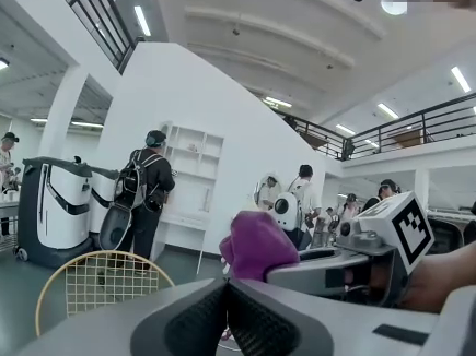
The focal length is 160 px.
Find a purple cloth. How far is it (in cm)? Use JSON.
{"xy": [257, 246], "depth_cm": 15.8}
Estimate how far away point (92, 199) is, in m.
1.758
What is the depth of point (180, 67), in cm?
244.0
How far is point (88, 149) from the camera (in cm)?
414.6
